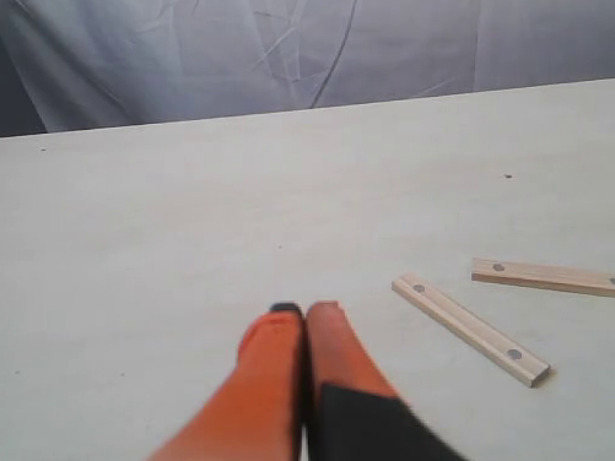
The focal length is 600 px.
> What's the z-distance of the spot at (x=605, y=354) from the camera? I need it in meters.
Depth: 0.375m.
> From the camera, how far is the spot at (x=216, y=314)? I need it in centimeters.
Looks like 41.1cm.
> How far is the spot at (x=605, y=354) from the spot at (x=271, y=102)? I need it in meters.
That's roughly 0.573m.
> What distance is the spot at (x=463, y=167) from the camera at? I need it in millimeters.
569mm.
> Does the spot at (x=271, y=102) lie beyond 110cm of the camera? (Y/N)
N
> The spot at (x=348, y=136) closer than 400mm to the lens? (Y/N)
N
